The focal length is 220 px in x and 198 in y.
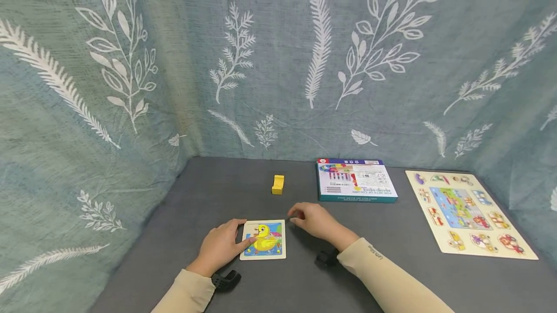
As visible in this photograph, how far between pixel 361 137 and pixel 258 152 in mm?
337

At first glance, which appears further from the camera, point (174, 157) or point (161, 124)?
point (174, 157)

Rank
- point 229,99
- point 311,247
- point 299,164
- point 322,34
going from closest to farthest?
point 322,34, point 311,247, point 229,99, point 299,164

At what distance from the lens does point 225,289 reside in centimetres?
43.8

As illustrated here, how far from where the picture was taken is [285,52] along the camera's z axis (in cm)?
49.8

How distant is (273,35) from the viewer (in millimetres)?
472

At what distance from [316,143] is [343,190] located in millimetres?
183

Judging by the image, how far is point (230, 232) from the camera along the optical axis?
0.504 m

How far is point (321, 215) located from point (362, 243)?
0.340 ft

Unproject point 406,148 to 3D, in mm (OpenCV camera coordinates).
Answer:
(373, -27, 680)

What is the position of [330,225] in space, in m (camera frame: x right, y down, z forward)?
(0.090, 0.165, 0.460)

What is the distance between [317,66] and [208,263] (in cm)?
54.0

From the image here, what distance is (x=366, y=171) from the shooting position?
685mm

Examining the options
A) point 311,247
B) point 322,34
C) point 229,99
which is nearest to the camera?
point 322,34

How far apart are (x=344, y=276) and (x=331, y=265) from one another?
33 mm

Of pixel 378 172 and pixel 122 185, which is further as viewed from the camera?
pixel 378 172

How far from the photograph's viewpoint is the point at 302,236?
0.554 metres

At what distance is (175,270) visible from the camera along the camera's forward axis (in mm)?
466

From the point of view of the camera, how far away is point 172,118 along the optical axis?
600 mm

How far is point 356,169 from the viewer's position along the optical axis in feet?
2.270

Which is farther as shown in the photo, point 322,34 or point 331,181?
point 331,181

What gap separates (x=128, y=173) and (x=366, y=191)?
0.604 m

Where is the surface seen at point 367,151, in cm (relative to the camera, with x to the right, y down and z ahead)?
(26.2, -1.4, 70.9)
